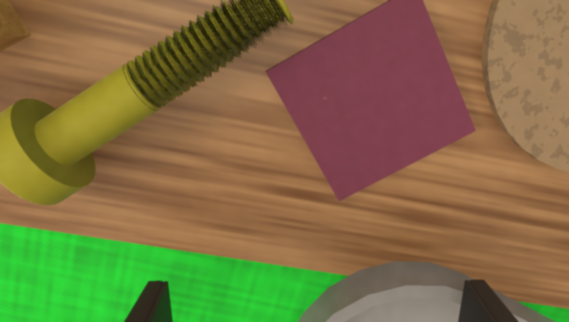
Ranking the bolt at pixel (x=121, y=100) and the spot at (x=85, y=239) by distance from the camera, which comes out farther?
the spot at (x=85, y=239)
what depth is the spot at (x=100, y=166) at
146 mm
Say the depth of the tile at pixel (x=373, y=96).
140 mm
